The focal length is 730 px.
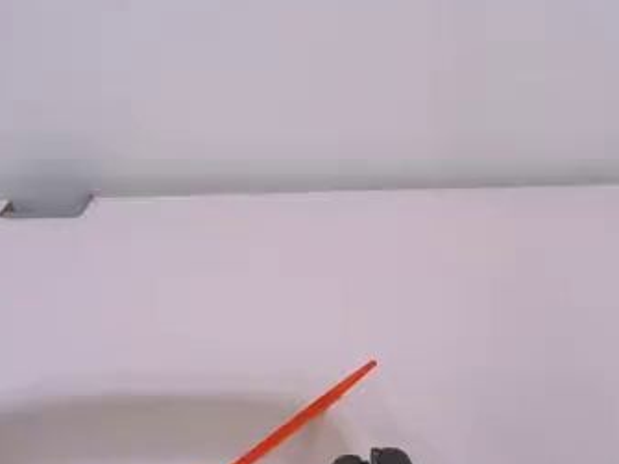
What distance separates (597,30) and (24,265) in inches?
17.38

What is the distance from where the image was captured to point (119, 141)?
0.588 m

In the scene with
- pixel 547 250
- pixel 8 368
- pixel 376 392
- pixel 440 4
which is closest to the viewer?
pixel 376 392

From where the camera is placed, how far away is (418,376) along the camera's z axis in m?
0.389

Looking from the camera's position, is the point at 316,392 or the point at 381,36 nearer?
the point at 316,392

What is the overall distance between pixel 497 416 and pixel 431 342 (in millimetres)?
65

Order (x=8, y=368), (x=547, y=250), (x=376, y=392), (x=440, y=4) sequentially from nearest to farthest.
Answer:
(x=376, y=392) → (x=8, y=368) → (x=547, y=250) → (x=440, y=4)

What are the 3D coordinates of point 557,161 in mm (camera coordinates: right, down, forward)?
(201, -57, 574)

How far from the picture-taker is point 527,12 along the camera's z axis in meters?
0.518

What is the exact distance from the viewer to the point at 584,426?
1.145 ft

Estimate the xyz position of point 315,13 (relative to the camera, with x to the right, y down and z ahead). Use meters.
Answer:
(0.005, -0.159, 0.529)

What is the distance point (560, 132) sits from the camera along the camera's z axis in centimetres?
56.1

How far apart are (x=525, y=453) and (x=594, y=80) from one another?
32.2cm

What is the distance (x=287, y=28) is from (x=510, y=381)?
303mm

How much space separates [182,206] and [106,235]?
63 mm

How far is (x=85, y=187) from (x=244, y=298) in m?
0.221

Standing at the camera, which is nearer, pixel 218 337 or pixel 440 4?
pixel 218 337

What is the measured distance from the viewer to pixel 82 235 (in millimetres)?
538

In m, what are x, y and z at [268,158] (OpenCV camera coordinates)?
(-0.032, -0.059, 0.587)

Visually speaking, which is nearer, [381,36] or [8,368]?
[8,368]

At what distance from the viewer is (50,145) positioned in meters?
0.593

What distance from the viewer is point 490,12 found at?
519mm

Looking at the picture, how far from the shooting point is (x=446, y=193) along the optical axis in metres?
0.565
